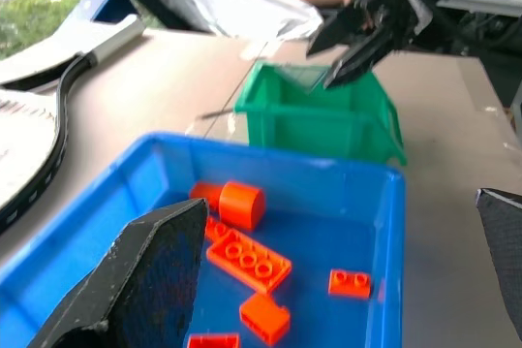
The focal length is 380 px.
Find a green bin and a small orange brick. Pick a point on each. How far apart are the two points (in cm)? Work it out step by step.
Green bin: pixel (346, 121), depth ≈ 34.2 cm
Small orange brick: pixel (346, 283), depth ≈ 26.7 cm
Gap in the image plane ≈ 12.7 cm
Depth gap = 34.2 - 26.7 = 7.5 cm
Total distance = √(gap in the image plane² + depth gap²) = √(12.7² + 7.5²) = 14.7 cm
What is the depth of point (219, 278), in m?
0.279
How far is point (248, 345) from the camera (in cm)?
23.9
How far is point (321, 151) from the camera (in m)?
0.371
